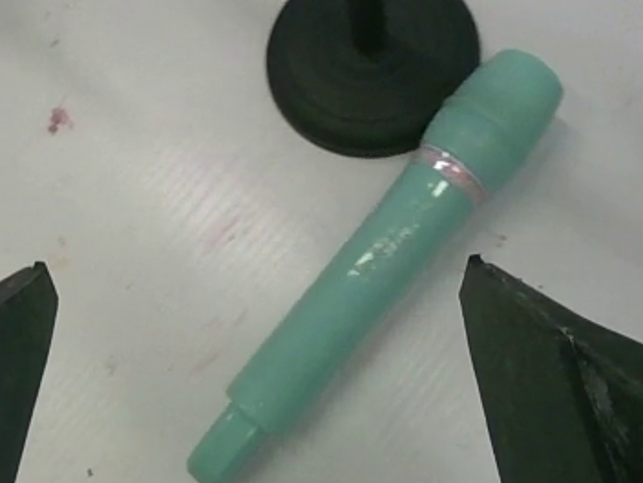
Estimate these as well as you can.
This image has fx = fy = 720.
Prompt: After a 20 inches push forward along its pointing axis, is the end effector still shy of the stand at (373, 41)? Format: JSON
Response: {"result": false}

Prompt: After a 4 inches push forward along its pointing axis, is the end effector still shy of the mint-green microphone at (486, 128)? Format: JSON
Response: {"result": true}

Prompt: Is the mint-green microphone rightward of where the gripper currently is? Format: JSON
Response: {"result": true}

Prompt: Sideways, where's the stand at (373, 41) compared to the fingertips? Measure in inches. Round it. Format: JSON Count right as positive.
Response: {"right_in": 2}

